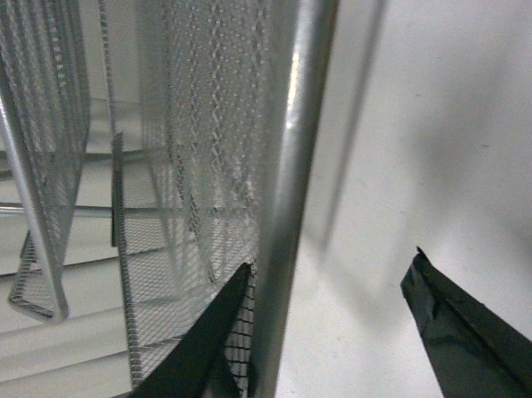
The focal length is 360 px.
Input: How much should the end effector move right or left, up or down, and forward or back to get to the frame rod @ (289, 148) (inches)?
Output: Left by 0.3 inches, up by 1.6 inches, back by 0.4 inches.
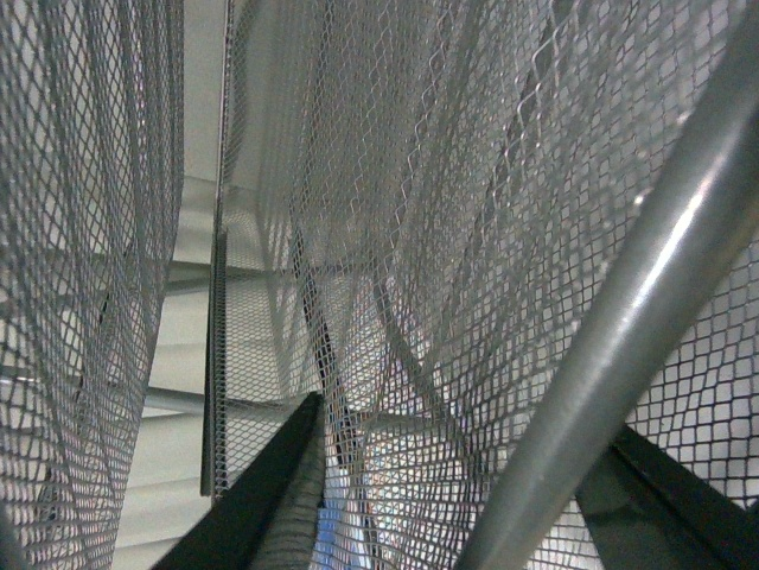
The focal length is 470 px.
Input: How much should the end effector move right or left, up or down, and forward or back to get to the rod @ (605, 321) (inches)?
Output: Right by 1.1 inches, up by 1.1 inches, back by 0.5 inches.
